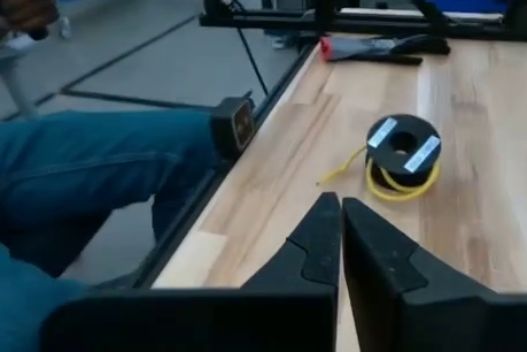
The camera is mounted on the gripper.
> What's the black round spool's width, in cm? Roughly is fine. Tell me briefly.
My estimate is 7cm.
